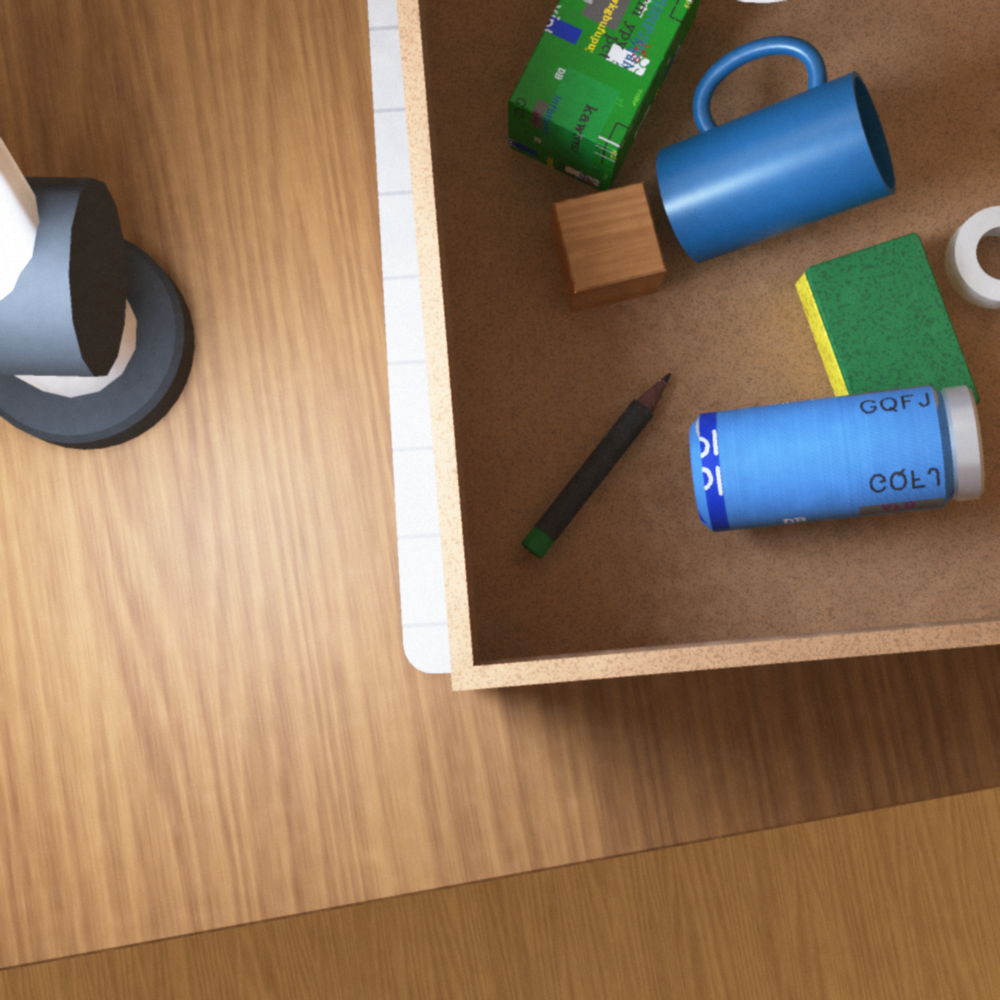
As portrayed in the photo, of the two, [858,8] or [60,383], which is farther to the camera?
[858,8]

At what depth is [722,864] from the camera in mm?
1480

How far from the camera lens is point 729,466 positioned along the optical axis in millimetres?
734

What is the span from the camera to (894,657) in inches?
31.65

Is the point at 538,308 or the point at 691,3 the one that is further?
the point at 538,308

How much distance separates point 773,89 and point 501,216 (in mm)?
180

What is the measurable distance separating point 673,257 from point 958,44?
216mm

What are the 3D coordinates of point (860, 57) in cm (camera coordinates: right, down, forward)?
(21.6, -26.5, 83.6)

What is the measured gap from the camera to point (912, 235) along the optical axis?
0.791 meters

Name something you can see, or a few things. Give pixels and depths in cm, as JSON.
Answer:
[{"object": "block", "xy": [607, 247], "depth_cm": 77.2}, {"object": "marker", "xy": [593, 471], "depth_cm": 79.7}]

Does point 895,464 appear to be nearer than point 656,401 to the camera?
Yes

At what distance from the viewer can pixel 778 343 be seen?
0.819 m

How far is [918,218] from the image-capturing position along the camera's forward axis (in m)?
0.826

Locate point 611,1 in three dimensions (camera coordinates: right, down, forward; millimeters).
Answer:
(61, -273, 765)

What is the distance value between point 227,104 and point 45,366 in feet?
0.859

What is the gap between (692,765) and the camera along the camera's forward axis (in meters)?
0.798

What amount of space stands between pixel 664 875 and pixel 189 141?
95.9 centimetres

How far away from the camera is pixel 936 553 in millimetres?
806
